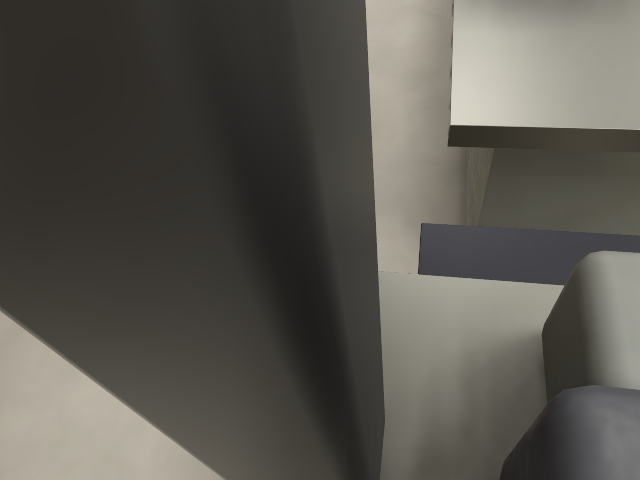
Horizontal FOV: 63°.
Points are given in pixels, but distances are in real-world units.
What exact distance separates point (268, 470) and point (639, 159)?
127.6 centimetres

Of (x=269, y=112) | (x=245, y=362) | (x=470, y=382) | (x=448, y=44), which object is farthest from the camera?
(x=448, y=44)

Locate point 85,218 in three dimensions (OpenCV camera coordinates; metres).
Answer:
(-0.082, -0.008, 0.184)

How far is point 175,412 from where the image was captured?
0.396 m

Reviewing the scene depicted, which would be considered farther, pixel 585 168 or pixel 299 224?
pixel 585 168

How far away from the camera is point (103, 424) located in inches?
69.72

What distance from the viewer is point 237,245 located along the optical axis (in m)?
0.185

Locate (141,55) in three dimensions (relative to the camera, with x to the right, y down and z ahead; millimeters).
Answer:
(-41, -42, 121)

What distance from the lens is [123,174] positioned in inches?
6.26

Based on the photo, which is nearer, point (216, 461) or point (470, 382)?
point (216, 461)

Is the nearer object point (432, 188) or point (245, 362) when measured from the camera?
point (245, 362)

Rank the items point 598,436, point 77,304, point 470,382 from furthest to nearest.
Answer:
point 470,382 > point 598,436 > point 77,304

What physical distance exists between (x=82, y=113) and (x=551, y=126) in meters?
1.195

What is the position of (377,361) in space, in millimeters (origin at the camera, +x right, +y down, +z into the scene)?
(65, 137, 591)

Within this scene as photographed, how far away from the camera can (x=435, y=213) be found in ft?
6.932

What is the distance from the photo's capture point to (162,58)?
0.122 meters

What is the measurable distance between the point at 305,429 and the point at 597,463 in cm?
30.8

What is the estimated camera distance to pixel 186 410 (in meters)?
0.386

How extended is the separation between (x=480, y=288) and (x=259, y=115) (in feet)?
3.146

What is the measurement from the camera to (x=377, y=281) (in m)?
0.509

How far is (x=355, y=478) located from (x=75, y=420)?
5.145ft

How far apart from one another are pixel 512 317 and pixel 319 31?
0.922 meters

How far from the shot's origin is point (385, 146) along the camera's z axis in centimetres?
235.6
